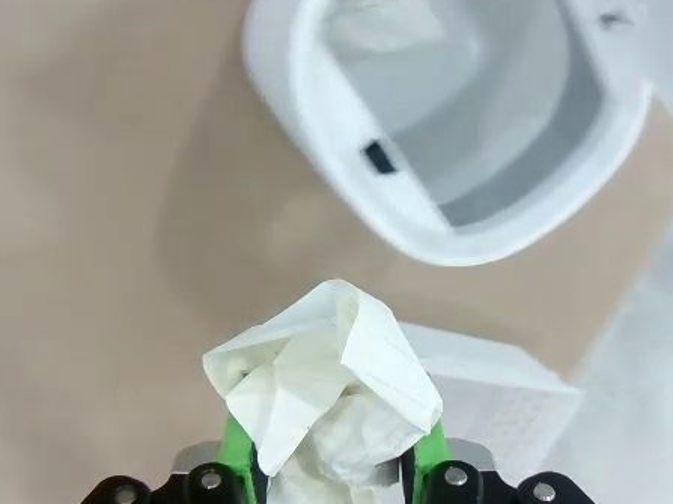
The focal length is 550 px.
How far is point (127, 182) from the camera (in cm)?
26.8
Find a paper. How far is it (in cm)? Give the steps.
Position in the image: (321, 376)
Edges: (256, 445), (436, 385)
Size in pixels = √((436 - 256)² + (445 - 385)²) = 190 px
Real size ≈ 4.2 cm
Distance from the camera = focal length × real size / size in pixels = 550 × 4.2 / 190 = 12.2 cm
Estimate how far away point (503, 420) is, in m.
0.417
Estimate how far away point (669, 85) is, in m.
0.164
